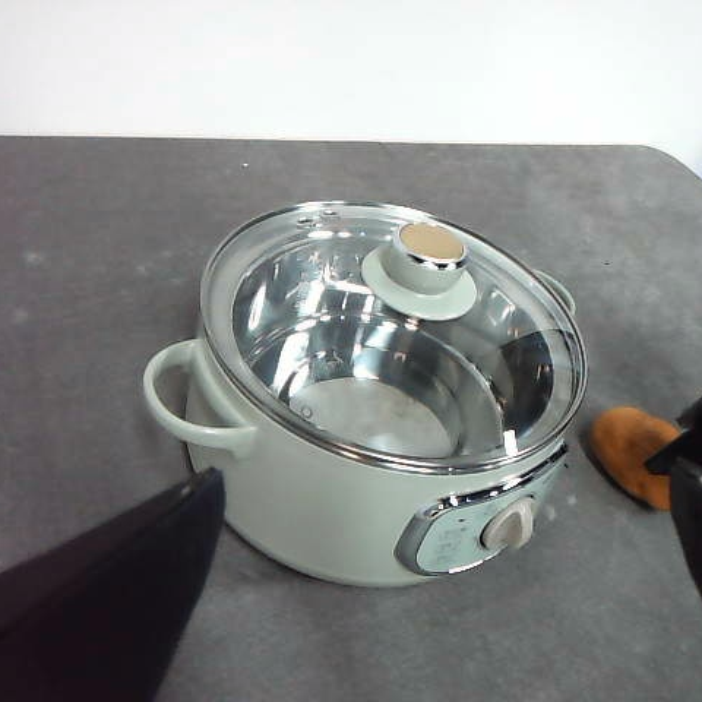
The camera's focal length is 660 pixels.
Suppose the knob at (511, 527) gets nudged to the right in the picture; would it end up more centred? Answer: no
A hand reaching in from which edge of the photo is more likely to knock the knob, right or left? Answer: right
